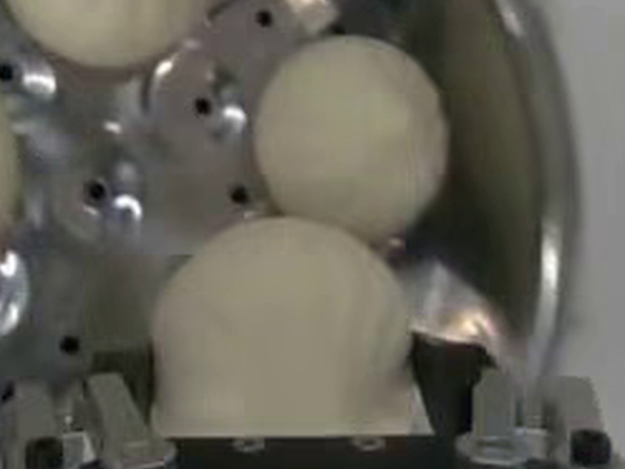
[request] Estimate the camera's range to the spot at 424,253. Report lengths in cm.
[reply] 32.3 cm
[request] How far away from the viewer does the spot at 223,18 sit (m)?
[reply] 0.312 m
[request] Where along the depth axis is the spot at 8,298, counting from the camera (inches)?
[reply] 10.6 in
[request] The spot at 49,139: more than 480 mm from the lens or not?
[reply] no
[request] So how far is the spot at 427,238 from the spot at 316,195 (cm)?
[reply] 5.9 cm
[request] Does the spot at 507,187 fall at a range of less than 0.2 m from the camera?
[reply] no
